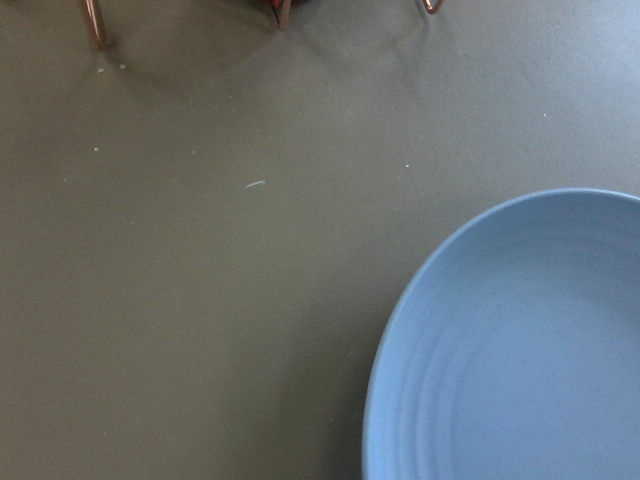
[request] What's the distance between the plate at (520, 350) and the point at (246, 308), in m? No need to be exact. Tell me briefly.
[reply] distance from the plate at (520, 350) to the point at (246, 308) is roughly 0.13 m
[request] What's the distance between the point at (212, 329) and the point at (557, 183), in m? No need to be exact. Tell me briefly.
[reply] distance from the point at (212, 329) to the point at (557, 183) is roughly 0.19 m
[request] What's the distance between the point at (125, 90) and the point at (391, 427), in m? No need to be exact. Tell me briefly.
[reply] distance from the point at (125, 90) to the point at (391, 427) is roughly 0.19 m
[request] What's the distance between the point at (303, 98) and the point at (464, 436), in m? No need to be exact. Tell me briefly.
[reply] distance from the point at (303, 98) to the point at (464, 436) is roughly 0.17 m
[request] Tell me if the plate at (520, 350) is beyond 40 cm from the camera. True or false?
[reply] False.
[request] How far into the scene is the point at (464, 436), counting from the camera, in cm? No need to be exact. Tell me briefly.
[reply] In camera coordinates, the point at (464, 436) has a depth of 20 cm.
